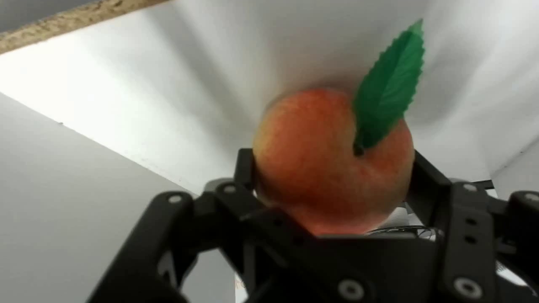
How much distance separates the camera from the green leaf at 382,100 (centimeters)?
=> Somewhere near 11.4 centimeters.
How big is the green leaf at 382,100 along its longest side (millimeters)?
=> around 48 millimeters
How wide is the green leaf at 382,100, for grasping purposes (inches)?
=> 0.8 inches wide.
